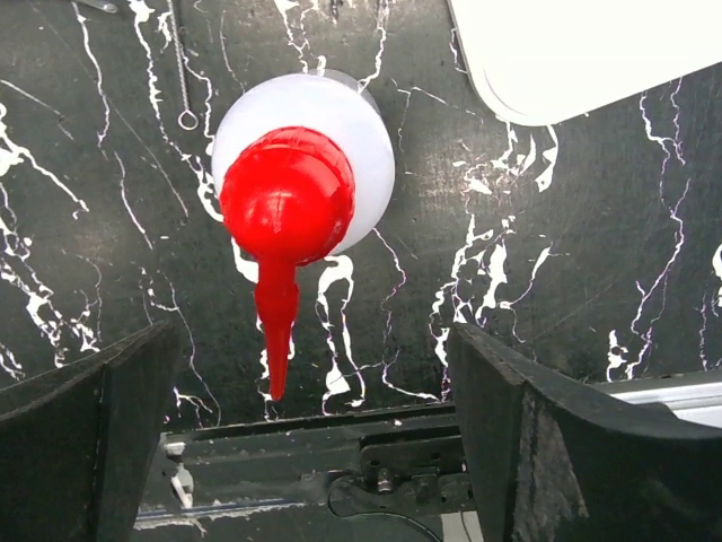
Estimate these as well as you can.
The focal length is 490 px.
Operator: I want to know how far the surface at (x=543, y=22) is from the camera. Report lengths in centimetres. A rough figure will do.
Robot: 21 centimetres
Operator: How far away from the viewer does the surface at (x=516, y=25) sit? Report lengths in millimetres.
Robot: 215 millimetres
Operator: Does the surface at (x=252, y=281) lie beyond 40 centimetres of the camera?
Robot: No
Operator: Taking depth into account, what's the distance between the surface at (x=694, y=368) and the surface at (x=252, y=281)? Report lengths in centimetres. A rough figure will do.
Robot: 27 centimetres
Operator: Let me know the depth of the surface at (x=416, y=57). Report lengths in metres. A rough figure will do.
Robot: 0.23 metres
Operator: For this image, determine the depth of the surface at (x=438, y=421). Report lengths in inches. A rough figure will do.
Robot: 12 inches
